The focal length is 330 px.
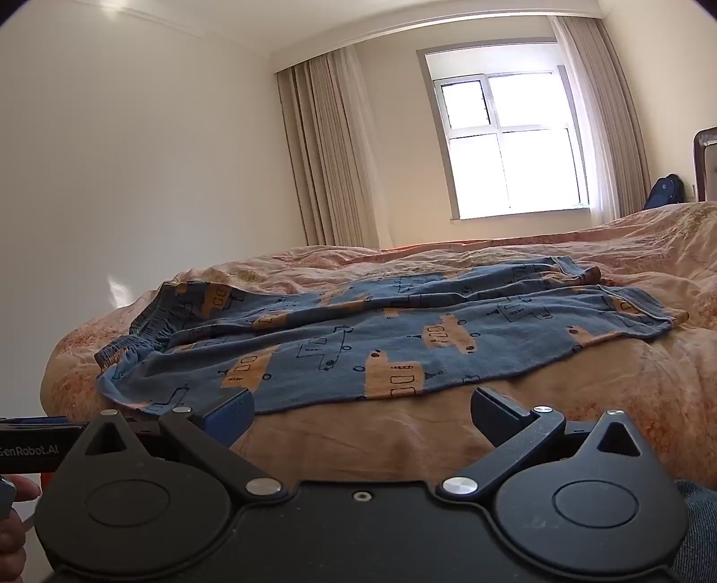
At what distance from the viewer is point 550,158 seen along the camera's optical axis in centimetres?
290.8

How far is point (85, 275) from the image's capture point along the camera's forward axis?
112.7 cm

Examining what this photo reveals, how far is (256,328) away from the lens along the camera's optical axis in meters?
0.39

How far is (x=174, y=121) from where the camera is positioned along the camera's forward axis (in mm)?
1604

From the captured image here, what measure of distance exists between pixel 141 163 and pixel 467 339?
6.291ft

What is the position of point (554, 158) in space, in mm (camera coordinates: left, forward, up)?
(-2044, 2898, 1613)

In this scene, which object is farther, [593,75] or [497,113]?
[497,113]

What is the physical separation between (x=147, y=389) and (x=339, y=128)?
2.96 m

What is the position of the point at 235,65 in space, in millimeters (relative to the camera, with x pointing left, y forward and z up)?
(1067, 2098, 2037)

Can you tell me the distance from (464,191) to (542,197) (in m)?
0.93

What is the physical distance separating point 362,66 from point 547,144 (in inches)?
81.37

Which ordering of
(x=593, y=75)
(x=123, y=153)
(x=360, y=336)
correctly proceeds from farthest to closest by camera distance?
(x=593, y=75) > (x=123, y=153) > (x=360, y=336)

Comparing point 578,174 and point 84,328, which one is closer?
point 84,328

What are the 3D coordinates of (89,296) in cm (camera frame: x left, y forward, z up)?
(123.9, 114.8, 5.9)

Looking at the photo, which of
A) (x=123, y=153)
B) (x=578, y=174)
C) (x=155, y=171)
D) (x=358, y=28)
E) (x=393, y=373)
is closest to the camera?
(x=393, y=373)

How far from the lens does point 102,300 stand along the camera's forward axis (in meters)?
1.22

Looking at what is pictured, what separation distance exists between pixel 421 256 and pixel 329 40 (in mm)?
2889

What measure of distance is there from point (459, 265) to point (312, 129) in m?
2.81

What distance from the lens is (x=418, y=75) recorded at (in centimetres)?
248.0

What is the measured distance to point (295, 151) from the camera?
2.90m

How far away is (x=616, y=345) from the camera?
0.642 ft

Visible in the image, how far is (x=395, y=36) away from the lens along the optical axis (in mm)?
2375

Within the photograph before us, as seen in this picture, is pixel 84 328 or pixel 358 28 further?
pixel 358 28
